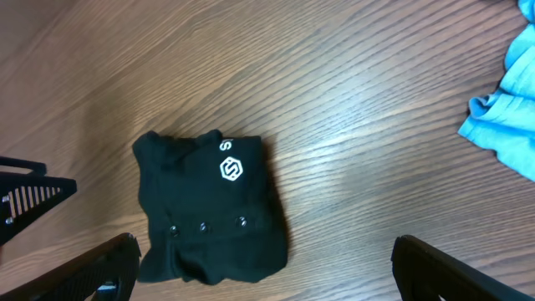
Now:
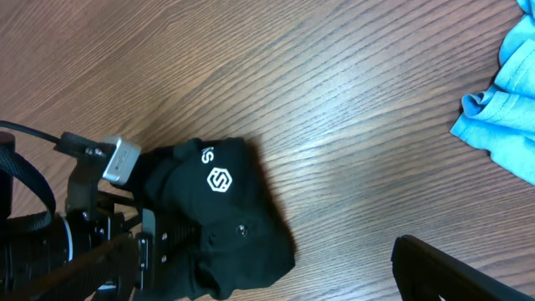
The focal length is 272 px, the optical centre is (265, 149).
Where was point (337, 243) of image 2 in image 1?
[347, 238]
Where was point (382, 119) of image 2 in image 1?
[392, 120]
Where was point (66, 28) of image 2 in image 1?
[100, 34]
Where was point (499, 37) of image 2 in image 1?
[505, 44]
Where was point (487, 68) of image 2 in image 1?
[494, 73]
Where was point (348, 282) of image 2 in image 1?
[357, 276]
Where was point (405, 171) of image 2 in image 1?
[414, 170]
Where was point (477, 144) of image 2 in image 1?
[484, 144]
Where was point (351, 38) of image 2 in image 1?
[364, 45]
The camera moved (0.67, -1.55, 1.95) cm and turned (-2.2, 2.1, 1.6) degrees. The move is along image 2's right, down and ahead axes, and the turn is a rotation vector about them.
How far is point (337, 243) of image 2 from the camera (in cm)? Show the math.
Match in image 1: (347, 238)
Lens distortion: small
With the camera's turn undone = (347, 238) rotated by (2.2, -2.1, -1.6) degrees = (338, 224)
Parallax in y = 224 − 243 = -19 px
Pixels from centre = 224 − 149 = 75 px
Depth = (focal length × move down − pixels from centre × move ahead) ÷ parallax = (272 × (-1.55) − 75 × 1.95) ÷ (-19) = (-421.6 − 146.25) ÷ (-19) = -567.85 ÷ (-19) = 29.9 cm
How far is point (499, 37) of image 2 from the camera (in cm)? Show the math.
Match in image 1: (505, 44)
Lens distortion: small
With the camera's turn undone = (505, 44) rotated by (2.2, -2.1, -1.6) degrees = (488, 29)
Parallax in x = 488 − 499 = -11 px
Pixels from centre = 488 − 265 = 223 px
Depth = (focal length × move right − pixels from centre × move ahead) ÷ parallax = (272 × 0.67 − 223 × 1.95) ÷ (-11) = (182.24 − 434.85) ÷ (-11) = -252.61 ÷ (-11) = 23.0 cm
